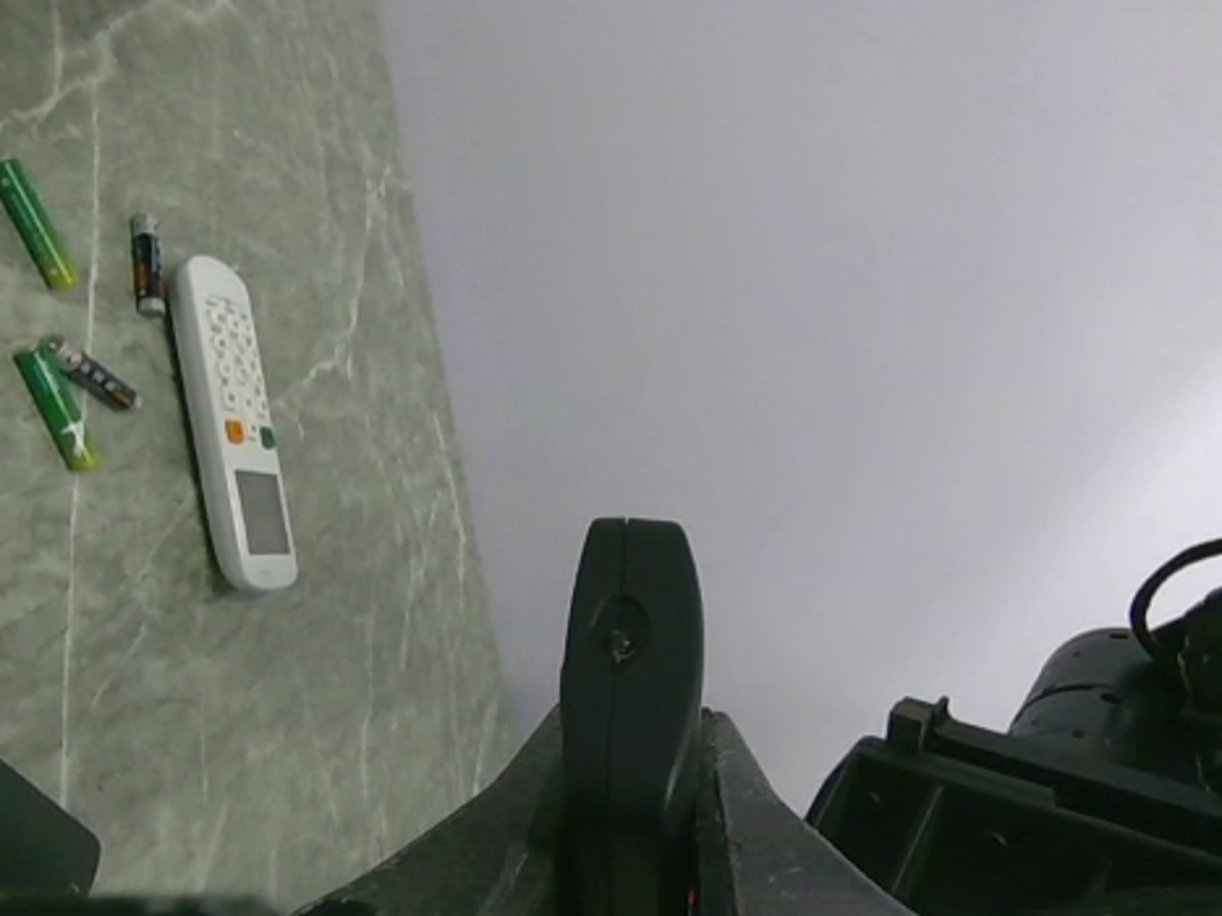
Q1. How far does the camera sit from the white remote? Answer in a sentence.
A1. The camera is 42.9 centimetres from the white remote.

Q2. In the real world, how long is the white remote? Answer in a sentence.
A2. My estimate is 14.3 centimetres.

